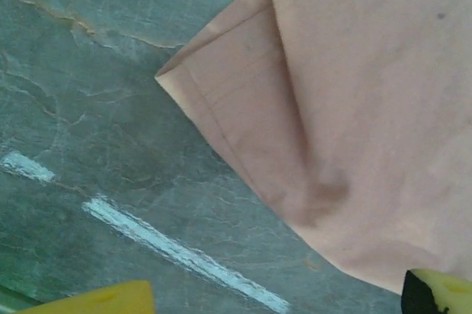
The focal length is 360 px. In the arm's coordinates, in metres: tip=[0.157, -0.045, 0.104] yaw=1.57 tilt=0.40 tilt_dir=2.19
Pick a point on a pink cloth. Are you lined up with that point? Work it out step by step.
Pink cloth: pixel (377, 85)
Where the gripper would land: (216, 185)
Offset right in the picture ≈ 0.094 m
Offset up in the picture ≈ 0.049 m
Picture right, in the arm's axes = (cos(yaw), sin(yaw)) = (cos(1.57), sin(1.57)) = (0.001, 1.000)
Picture up, in the arm's axes = (-sin(yaw), cos(yaw)) = (-1.000, 0.001)
Move = offset right × picture right + offset up × picture up = 0.094 × (0.001, 1.000) + 0.049 × (-1.000, 0.001) = (-0.049, 0.094) m
New position = tip + move = (0.157, -0.045) + (-0.049, 0.094) = (0.108, 0.049) m
Distance to move = √((-0.049)² + 0.094²) = 0.106 m
Lined up (within 0.02 m)? 0.106 ≥ 0.02, so no
